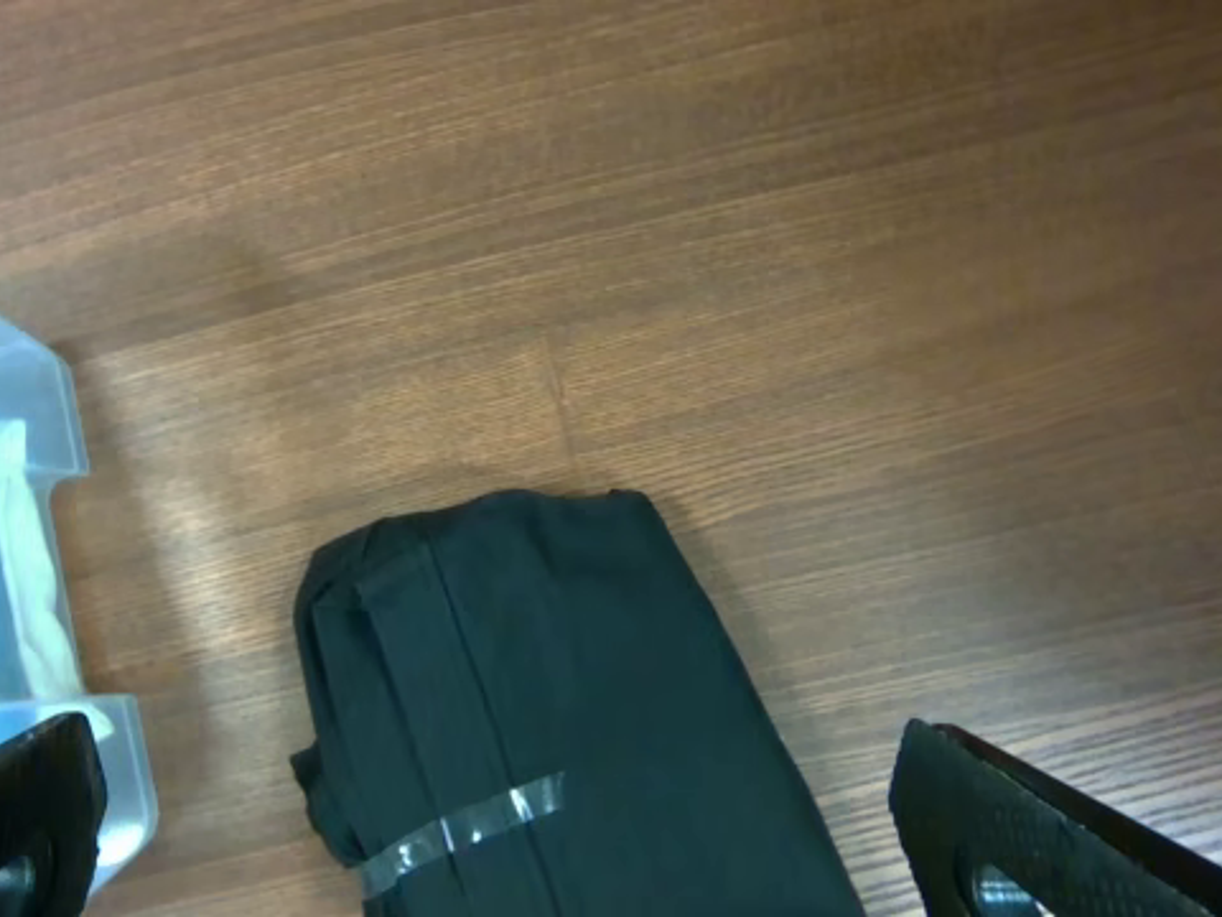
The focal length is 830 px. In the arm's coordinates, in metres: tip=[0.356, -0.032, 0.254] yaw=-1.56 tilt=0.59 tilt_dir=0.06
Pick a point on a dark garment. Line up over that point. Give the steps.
Dark garment: at (515, 648)
Spot straight below the gripper: (539, 639)
Offset right in the image ≈ -0.009 m
Offset up in the image ≈ -0.004 m
Image right, in the arm's axes = (cos(yaw), sin(yaw)) = (cos(-1.56), sin(-1.56)) = (0.011, -1.000)
Image up, in the arm's axes = (-sin(yaw), cos(yaw)) = (1.000, 0.011)
Move = offset right * image right + offset up * image up = -0.009 * (0.011, -1.000) + (-0.004) * (1.000, 0.011) = (-0.004, 0.009) m
Goal = tip + move = (0.356, -0.032) + (-0.004, 0.009) = (0.352, -0.023) m
Distance to move = sqrt((-0.004)^2 + 0.009^2) = 0.010 m
Lined up before moving (within 0.02 m)? 0.010 < 0.02, so yes
